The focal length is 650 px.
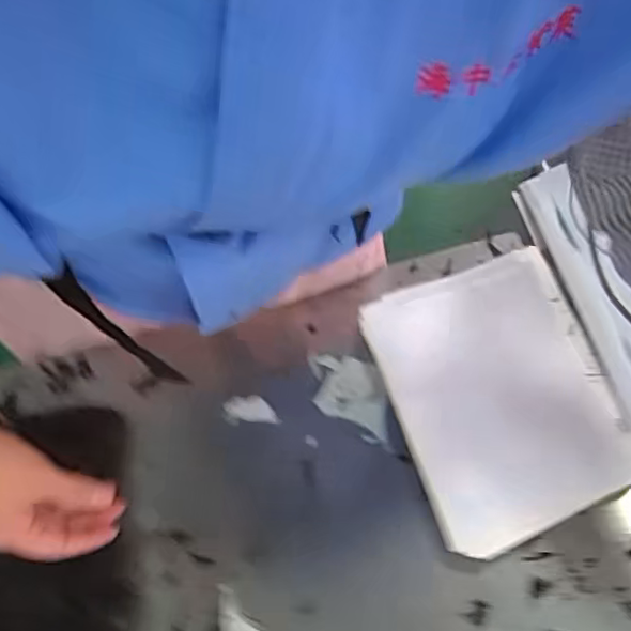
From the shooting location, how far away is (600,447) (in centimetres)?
54.8

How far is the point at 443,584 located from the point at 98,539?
0.910ft

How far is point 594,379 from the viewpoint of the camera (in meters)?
0.587

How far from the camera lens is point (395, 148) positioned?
1.031 feet

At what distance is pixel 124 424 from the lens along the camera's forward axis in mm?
677

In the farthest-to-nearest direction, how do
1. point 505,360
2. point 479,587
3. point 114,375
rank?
point 114,375, point 505,360, point 479,587

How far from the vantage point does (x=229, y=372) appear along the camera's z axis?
69.0cm

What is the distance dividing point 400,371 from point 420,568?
0.614ft

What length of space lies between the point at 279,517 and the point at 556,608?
0.875 feet

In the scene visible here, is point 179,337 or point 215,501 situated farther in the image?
point 179,337

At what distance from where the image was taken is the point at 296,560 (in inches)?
22.72

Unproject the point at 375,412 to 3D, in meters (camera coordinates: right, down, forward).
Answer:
(0.063, 0.098, 0.637)

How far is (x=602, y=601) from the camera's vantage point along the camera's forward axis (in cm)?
50.2

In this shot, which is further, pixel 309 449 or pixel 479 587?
pixel 309 449

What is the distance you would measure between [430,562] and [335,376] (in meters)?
0.210

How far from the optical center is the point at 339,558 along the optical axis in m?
0.570

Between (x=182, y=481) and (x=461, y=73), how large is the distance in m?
0.474

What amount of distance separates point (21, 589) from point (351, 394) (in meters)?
0.326

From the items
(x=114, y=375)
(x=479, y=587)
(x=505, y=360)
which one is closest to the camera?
(x=479, y=587)

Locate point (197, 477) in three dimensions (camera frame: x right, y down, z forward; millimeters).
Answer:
(-106, 159, 639)

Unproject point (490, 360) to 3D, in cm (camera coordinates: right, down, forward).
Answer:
(17.4, 4.6, 61.8)

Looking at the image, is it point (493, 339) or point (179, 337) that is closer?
point (493, 339)

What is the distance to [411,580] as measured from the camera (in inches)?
21.49
